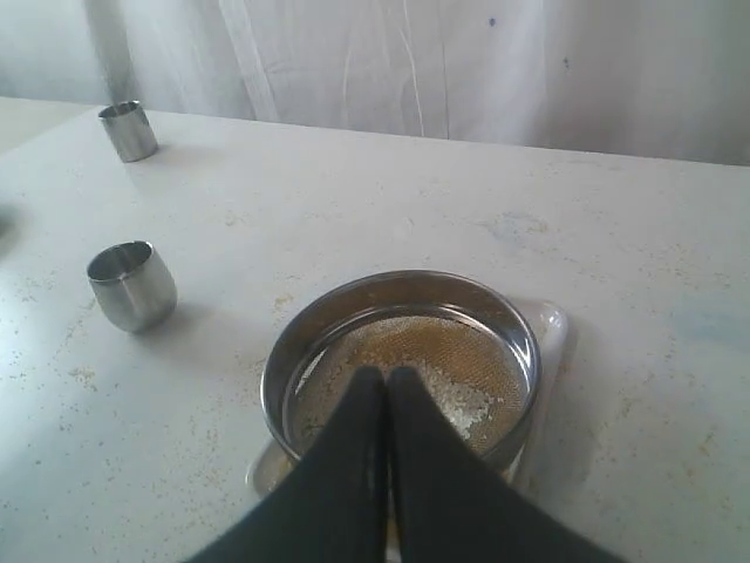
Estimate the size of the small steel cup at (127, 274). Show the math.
True span: about 8.6 cm
Edge pixels: (114, 247), (153, 325)
Apparent span = sqrt((153 - 114)^2 + (325 - 247)^2) = 87 px
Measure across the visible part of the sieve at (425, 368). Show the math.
True span: about 20.7 cm
Edge pixels: (267, 361), (539, 373)
Apparent span = sqrt((539 - 267)^2 + (373 - 361)^2) = 272 px
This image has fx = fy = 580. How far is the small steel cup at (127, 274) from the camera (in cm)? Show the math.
Distance = focal length * true span / apparent span = 580 * 8.6 / 87 = 57.3 cm
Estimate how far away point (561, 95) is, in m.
0.780
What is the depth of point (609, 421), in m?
0.427
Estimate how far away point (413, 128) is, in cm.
94.2
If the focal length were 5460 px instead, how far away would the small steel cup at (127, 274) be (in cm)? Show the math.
Distance = focal length * true span / apparent span = 5460 * 8.6 / 87 = 539.7 cm
